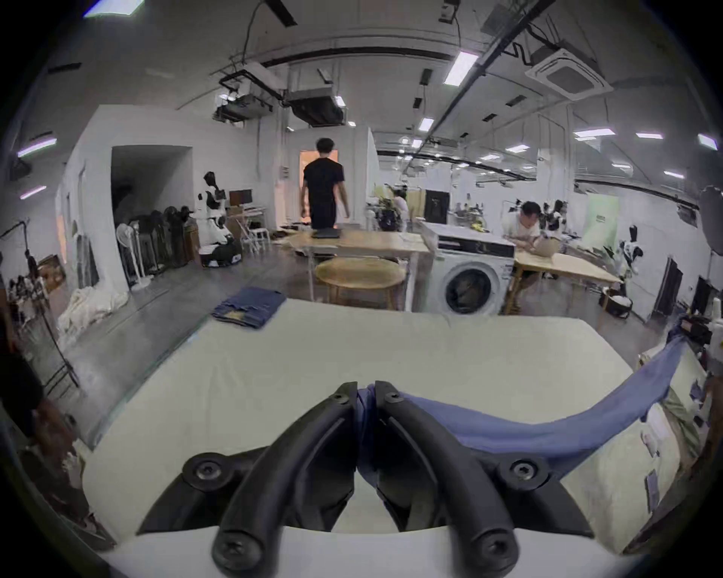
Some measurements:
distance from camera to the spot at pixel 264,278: 2.66 meters
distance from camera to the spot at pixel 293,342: 0.68 meters
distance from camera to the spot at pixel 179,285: 2.35 meters
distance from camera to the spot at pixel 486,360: 0.62 meters
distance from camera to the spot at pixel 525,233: 1.64 meters
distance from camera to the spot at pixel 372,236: 1.61 meters
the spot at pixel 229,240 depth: 2.95 meters
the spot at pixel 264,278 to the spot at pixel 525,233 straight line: 3.08 meters
